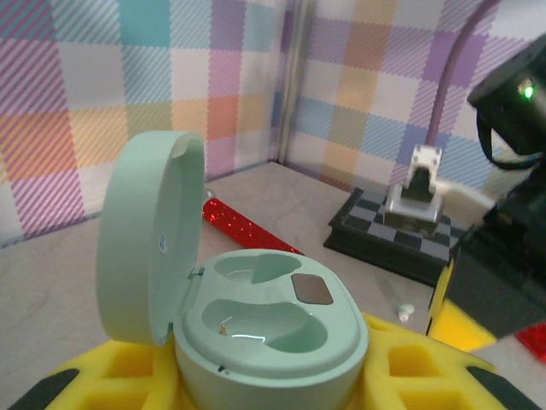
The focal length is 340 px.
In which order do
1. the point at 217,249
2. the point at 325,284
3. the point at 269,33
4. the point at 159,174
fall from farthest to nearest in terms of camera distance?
the point at 269,33 > the point at 217,249 > the point at 325,284 > the point at 159,174

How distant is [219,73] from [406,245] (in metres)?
0.47

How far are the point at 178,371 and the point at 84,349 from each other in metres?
0.33

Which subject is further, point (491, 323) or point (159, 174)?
point (491, 323)

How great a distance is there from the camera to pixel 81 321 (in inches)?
14.04

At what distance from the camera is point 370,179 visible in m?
0.79

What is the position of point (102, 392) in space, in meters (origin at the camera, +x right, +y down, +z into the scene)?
(-0.027, 0.031, 0.055)

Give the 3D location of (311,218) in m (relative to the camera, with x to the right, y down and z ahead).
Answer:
(0.081, 0.022, 0.621)

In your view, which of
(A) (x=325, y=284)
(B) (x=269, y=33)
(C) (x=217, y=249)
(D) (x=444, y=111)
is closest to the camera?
(A) (x=325, y=284)

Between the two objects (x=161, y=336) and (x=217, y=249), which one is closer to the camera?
(x=161, y=336)

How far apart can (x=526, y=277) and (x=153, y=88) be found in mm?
555

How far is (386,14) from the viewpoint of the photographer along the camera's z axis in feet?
2.18

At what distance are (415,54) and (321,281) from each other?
709 millimetres

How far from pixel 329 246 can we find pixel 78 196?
1.330ft

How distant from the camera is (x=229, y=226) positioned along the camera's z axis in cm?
50.8

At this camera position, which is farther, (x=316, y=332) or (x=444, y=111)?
(x=444, y=111)

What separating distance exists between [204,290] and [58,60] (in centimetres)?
49.4

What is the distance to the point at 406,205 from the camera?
0.26 meters

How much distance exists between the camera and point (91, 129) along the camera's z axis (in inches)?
19.80

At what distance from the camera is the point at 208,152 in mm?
713

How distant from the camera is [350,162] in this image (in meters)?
0.81

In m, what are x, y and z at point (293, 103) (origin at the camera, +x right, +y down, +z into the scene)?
(0.064, -0.256, 0.839)

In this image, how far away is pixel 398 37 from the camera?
0.66 m
